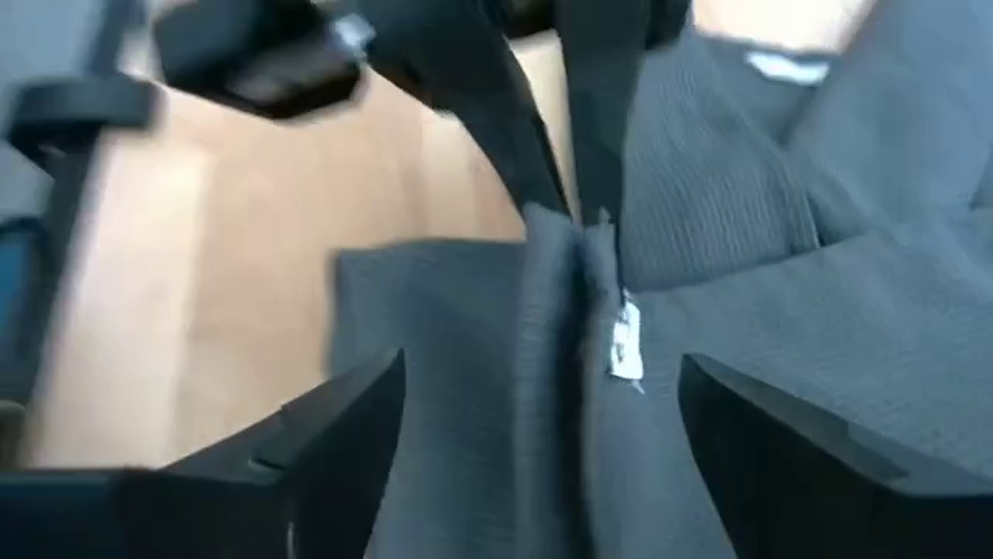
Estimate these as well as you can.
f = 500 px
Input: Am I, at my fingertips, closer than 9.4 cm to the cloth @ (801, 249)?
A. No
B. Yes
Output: A. No
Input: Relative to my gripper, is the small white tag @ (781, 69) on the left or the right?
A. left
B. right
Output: B. right
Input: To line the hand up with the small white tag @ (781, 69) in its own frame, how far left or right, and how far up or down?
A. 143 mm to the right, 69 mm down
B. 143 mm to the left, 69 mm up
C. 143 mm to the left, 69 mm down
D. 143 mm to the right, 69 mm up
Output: D. 143 mm to the right, 69 mm up
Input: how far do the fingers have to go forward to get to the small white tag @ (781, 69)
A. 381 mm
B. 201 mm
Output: B. 201 mm
